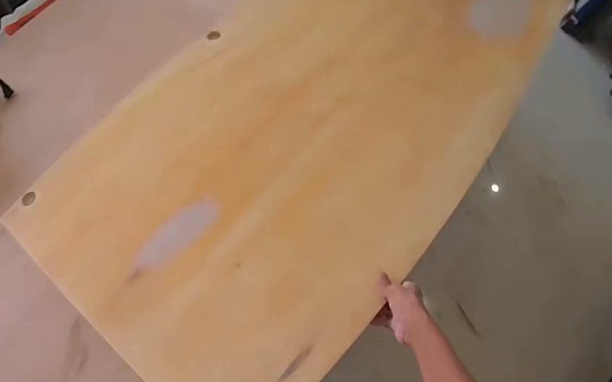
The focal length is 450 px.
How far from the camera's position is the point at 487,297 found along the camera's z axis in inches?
64.59

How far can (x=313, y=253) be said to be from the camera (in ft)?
2.517

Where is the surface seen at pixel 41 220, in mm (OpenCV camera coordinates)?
(-523, 43, 789)

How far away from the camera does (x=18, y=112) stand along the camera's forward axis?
0.957m

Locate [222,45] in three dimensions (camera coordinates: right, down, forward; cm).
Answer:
(-17.2, -34.4, 100.7)

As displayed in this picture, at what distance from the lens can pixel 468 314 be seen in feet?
5.194

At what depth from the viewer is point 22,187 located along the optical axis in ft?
2.716

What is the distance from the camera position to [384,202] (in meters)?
0.820

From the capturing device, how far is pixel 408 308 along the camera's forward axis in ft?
2.106

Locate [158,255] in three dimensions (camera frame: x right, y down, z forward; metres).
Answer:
(-0.259, 0.112, 0.759)

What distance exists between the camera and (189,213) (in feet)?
2.618

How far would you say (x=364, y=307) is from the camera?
72.6 centimetres
